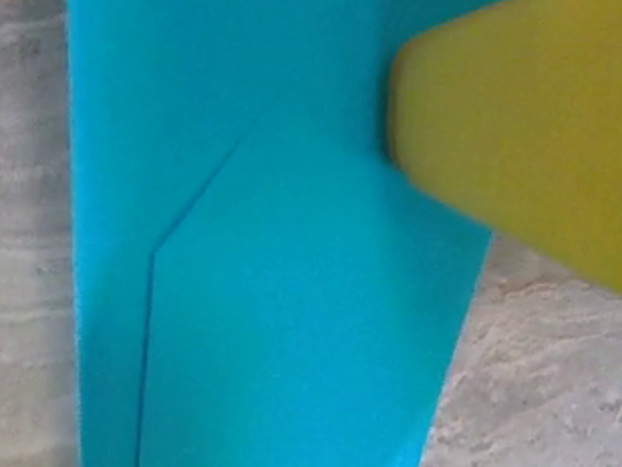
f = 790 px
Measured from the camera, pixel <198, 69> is 7.7 centimetres away.
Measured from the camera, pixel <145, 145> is 7.5 centimetres away.
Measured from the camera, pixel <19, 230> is 7.1 centimetres away.
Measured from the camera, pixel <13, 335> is 7.2 centimetres away.
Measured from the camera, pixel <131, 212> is 7.5 centimetres away.
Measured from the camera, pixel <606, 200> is 7.3 centimetres away.
